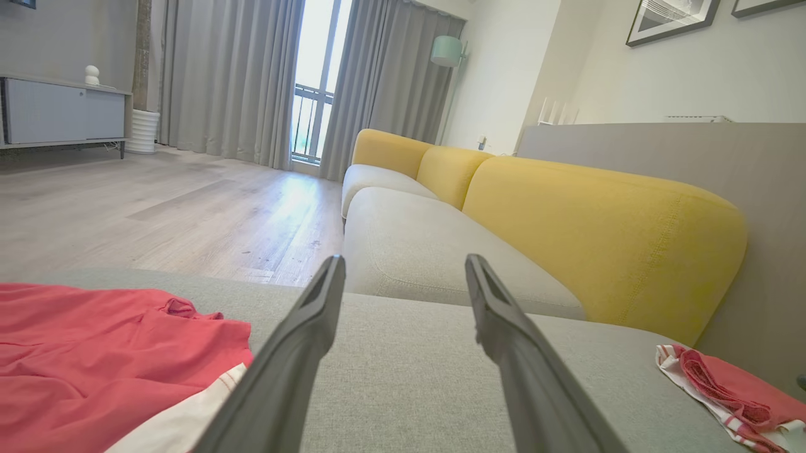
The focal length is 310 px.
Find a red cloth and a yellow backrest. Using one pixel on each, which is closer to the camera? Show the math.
Red cloth: at (110, 353), depth: about 21.3 cm
Yellow backrest: at (633, 236), depth: about 72.4 cm
Comparison: 21.3 < 72.4
Closer: red cloth
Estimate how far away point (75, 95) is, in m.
1.70
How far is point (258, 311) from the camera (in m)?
0.35
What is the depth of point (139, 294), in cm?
29.0
